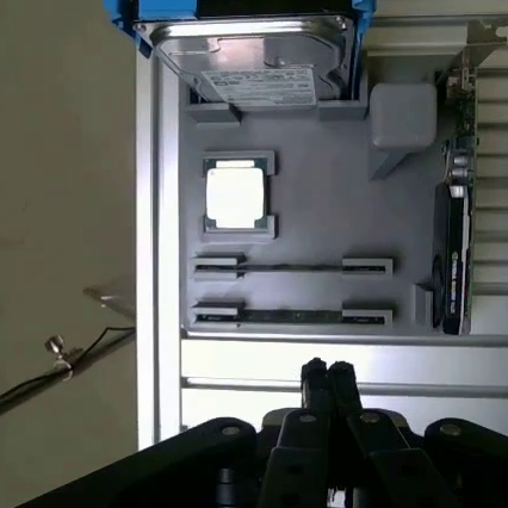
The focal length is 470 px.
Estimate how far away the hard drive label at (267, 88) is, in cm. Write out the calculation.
True span ≈ 6.2 cm
Endpoints: (215, 90), (314, 87)
Span in the image = sqrt((314 - 215)^2 + (90 - 87)^2) = 99 px
Distance from the camera = focal length * true span / span in the image = 470 * 6.2 / 99 = 29.4 cm
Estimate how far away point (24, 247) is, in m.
1.30
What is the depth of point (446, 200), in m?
0.28
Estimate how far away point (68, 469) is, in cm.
130.1
